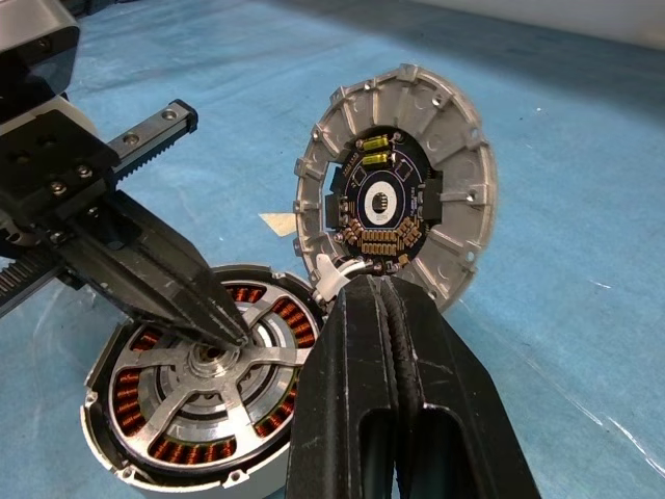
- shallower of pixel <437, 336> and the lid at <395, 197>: Pixel <437, 336>.
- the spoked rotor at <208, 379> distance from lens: 14.5cm.
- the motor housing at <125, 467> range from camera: 12.6cm.
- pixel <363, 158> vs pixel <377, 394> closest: Pixel <377, 394>.
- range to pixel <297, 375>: 15.1cm.
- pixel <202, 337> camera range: 14.0cm.
